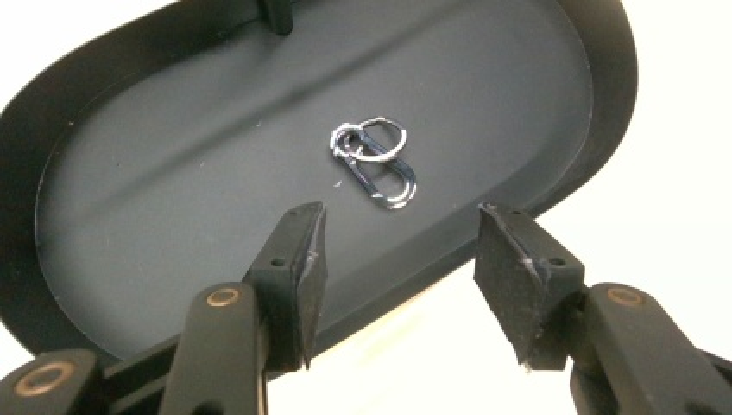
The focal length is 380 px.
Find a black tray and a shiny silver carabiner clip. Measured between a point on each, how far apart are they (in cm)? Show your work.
Black tray: at (166, 132), depth ≈ 17.5 cm
Shiny silver carabiner clip: at (349, 134), depth ≈ 18.6 cm
Difference in the image plane ≈ 8.6 cm
Depth difference = 18.6 - 17.5 = 1.1 cm
Straight-line distance = √(difference in the image plane² + depth difference²) = √(8.6² + 1.1²) = 8.7 cm
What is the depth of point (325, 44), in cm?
19.1
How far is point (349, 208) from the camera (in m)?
0.181
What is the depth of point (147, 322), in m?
0.164
